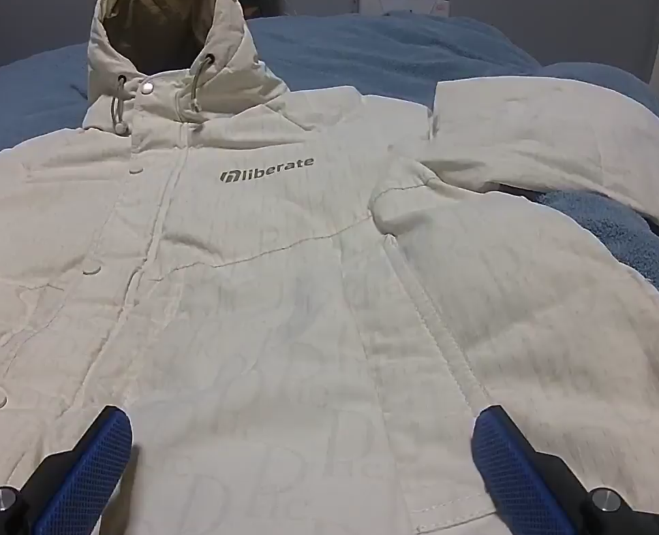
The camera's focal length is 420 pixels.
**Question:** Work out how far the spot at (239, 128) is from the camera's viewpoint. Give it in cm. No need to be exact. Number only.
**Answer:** 38

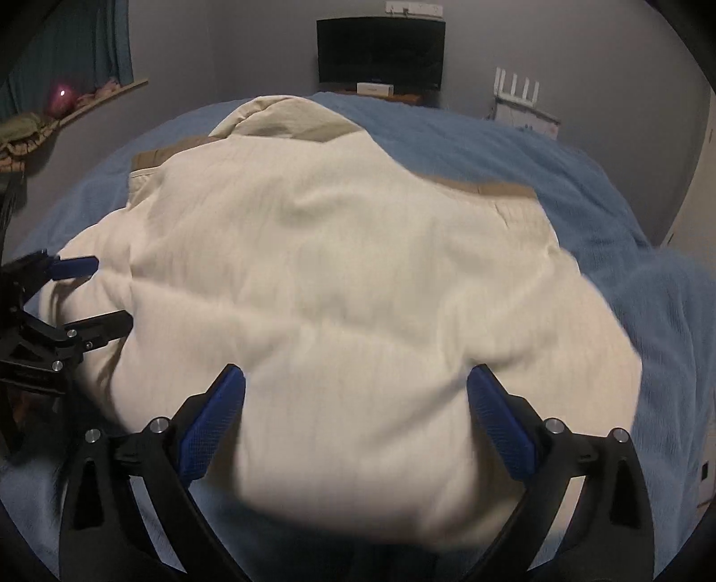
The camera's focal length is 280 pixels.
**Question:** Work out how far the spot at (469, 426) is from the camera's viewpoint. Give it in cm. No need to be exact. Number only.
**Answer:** 9

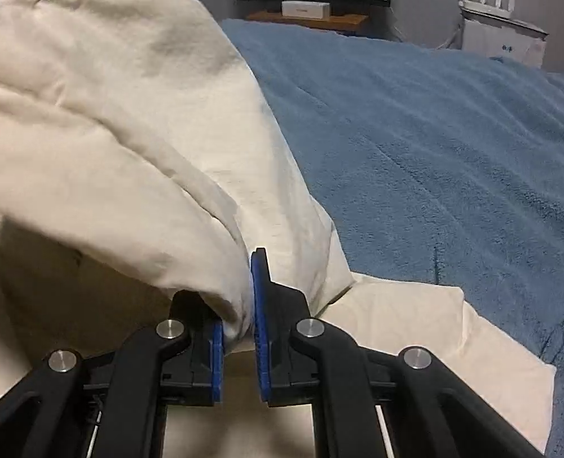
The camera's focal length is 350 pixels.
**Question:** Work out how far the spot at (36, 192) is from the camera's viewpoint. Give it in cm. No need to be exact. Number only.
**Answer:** 6

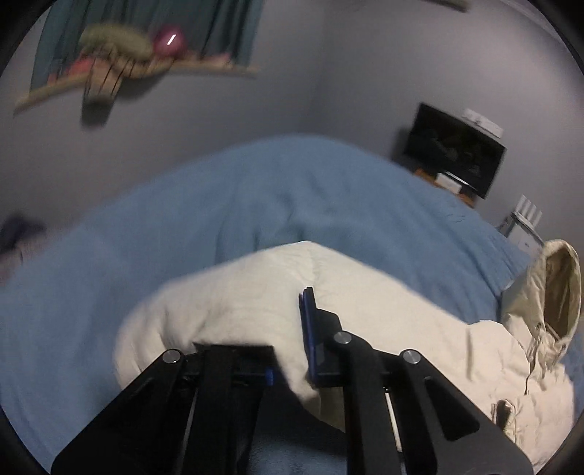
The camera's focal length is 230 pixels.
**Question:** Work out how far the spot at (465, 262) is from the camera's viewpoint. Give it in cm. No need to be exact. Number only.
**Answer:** 43

